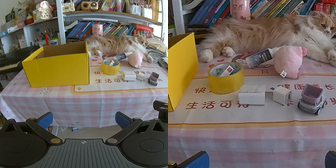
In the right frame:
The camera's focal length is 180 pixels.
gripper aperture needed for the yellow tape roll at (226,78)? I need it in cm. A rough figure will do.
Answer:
I'd estimate 8 centimetres.
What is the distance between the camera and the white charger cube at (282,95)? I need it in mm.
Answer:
That's 343 millimetres.
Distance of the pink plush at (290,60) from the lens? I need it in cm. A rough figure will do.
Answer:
It's roughly 41 centimetres from the lens.
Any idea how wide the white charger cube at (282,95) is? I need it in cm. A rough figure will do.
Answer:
roughly 4 centimetres
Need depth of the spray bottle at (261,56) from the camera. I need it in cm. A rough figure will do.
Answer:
It's roughly 47 centimetres from the lens.
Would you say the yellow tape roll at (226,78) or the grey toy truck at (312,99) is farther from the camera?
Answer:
The yellow tape roll lies farther out.
